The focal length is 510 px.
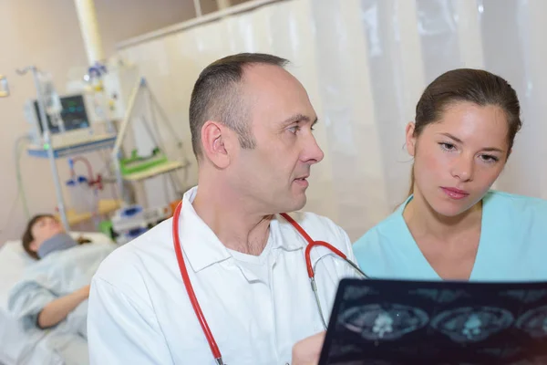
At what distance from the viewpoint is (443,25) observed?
2033 millimetres

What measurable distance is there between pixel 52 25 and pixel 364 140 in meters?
2.67

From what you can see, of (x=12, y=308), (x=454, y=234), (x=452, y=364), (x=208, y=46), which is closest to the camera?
(x=452, y=364)

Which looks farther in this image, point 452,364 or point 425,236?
point 425,236

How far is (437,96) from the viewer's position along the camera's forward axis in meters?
1.30

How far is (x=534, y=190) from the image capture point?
1970 millimetres

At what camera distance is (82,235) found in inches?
119

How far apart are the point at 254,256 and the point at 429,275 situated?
19.0 inches

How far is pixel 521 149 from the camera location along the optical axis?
195 cm

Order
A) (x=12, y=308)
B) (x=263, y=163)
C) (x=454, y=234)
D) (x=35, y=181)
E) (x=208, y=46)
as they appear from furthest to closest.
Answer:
(x=35, y=181), (x=208, y=46), (x=12, y=308), (x=454, y=234), (x=263, y=163)

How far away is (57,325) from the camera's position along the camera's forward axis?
2160 millimetres

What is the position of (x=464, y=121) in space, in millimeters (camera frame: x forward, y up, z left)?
(1210, 142, -449)

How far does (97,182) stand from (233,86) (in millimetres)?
2823

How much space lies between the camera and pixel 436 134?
4.10ft

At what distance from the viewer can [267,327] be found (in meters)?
1.07

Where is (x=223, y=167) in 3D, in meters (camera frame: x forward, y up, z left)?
(1.11, 0.03, 0.11)

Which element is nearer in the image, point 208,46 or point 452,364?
point 452,364

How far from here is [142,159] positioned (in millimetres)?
3545

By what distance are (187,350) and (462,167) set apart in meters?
0.73

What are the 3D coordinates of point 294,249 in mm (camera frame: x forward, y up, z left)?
(1192, -155, -48)

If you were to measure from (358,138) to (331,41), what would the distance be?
476 millimetres

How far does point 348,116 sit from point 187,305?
1660 millimetres
